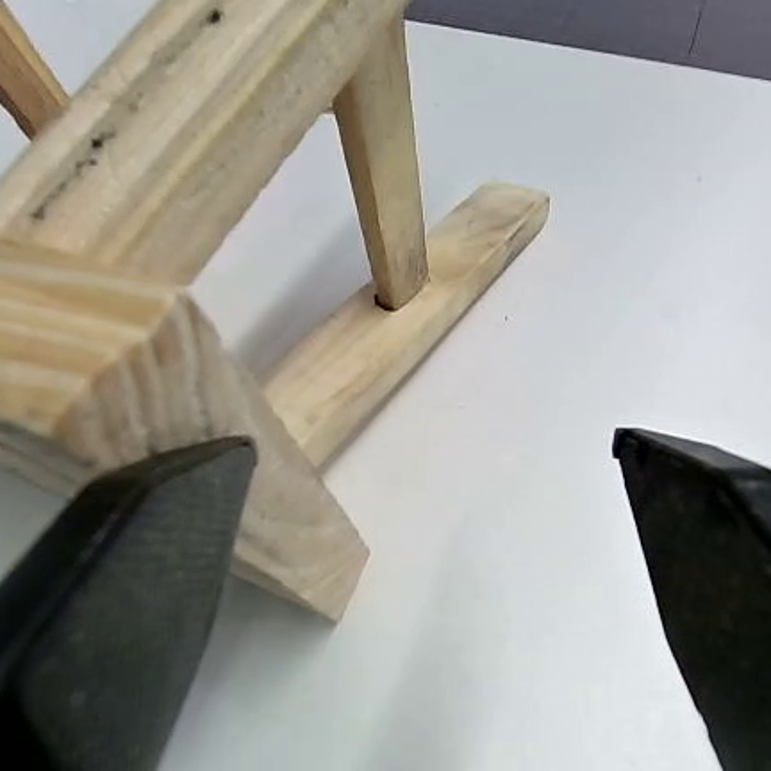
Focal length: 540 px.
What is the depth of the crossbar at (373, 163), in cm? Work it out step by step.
Physical span ≈ 2.4 cm
Endpoints: (349, 166), (416, 159)
Apparent span = √((416 - 349)² + (166 - 159)²) = 67 px
Depth = focal length · physical span / apparent span = 540 · 2.4 / 67 = 19.3 cm
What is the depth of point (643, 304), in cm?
24.5
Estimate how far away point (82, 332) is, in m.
0.081
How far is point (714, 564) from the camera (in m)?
0.070
